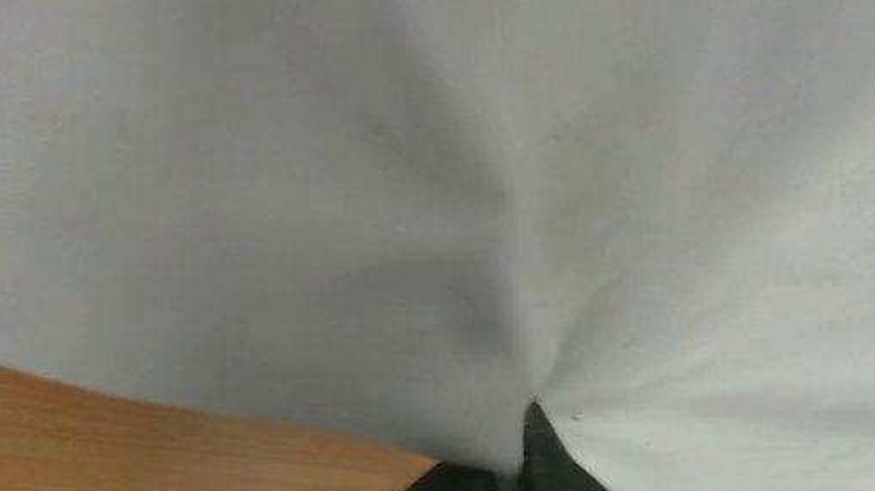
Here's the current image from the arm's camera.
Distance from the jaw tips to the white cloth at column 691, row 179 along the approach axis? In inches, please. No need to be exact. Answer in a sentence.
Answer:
The white cloth at column 691, row 179 lies ahead of the gripper tips, along the gripper axis, by 1 inch.
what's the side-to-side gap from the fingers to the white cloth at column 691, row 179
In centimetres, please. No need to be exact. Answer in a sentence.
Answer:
With respect to the gripper tips, the lateral displacement of the white cloth at column 691, row 179 is 4 centimetres to the right.
